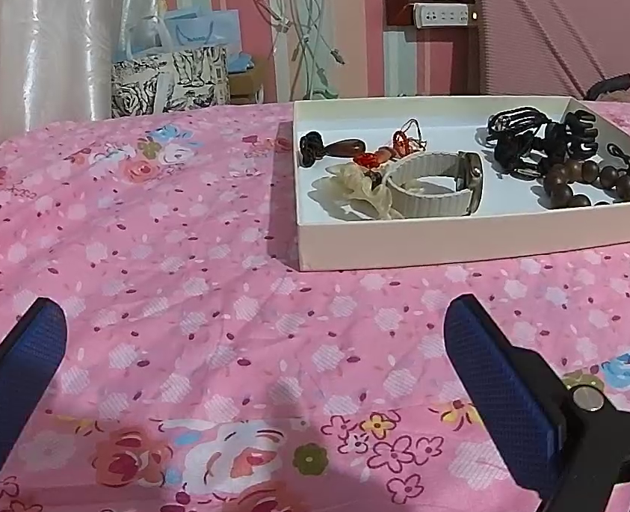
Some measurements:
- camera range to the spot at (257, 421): 19.0 centimeters
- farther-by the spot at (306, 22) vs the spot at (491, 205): 71.8 centimeters
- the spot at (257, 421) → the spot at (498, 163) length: 32.0 centimeters
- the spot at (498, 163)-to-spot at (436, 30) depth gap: 67.8 centimeters
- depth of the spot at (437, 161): 33.1 centimeters
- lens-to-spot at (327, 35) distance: 107.4 centimeters
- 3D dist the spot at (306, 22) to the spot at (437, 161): 89.1 centimeters
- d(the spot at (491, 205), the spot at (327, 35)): 90.7 centimeters
